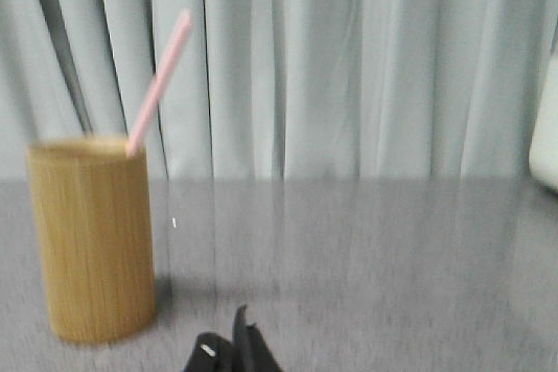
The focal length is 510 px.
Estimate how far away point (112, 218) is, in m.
0.341
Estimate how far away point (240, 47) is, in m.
0.726
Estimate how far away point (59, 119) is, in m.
0.771
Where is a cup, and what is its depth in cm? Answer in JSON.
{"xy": [90, 188], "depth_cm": 32.9}
